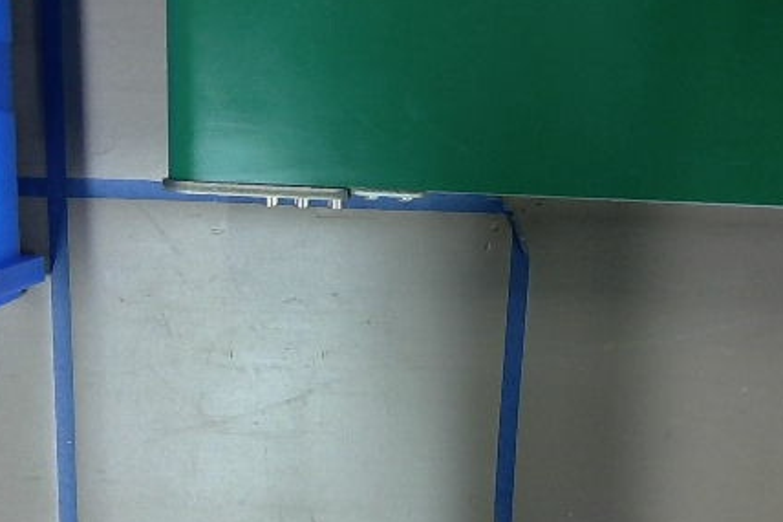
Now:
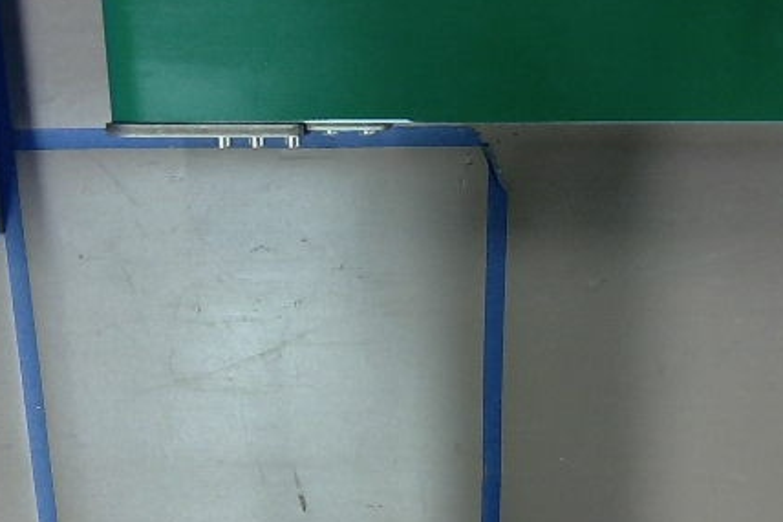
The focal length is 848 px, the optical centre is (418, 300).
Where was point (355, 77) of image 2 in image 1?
[398, 149]
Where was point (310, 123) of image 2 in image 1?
[353, 188]
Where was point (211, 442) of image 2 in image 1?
[233, 483]
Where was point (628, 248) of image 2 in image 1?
[641, 315]
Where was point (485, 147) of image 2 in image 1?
[510, 215]
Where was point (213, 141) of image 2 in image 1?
[261, 200]
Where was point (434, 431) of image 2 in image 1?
[448, 482]
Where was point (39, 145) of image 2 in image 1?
[91, 194]
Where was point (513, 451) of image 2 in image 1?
[523, 505]
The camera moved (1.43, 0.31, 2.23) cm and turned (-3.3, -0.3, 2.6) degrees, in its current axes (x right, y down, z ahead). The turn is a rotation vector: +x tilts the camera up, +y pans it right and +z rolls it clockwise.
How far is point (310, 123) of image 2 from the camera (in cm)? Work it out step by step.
Match in image 1: (353, 188)
Lens distortion: small
Corrected for the turn = (353, 188) rotated by (3.3, 0.3, -2.6) degrees = (351, 141)
Shift in x = 351 − 310 = 41 px
Pixels from centre = 351 − 418 = -67 px
Depth = (focal length × move right − pixels from centre × move ahead) ÷ shift = (848 × 1.43 − (-67) × 2.23) ÷ 41 = (1212.64 − (-149.41)) ÷ 41 = 1362.05 ÷ 41 = 33.2 cm
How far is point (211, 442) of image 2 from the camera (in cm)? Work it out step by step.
Match in image 1: (233, 483)
Lens distortion: small
Corrected for the turn = (233, 483) rotated by (3.3, 0.3, -2.6) degrees = (247, 440)
Shift in x = 247 − 211 = 36 px
Pixels from centre = 247 − 418 = -171 px
Depth = (focal length × move right − pixels from centre × move ahead) ÷ shift = (848 × 1.43 − (-171) × 2.23) ÷ 36 = (1212.64 − (-381.33)) ÷ 36 = 1593.97 ÷ 36 = 44.3 cm
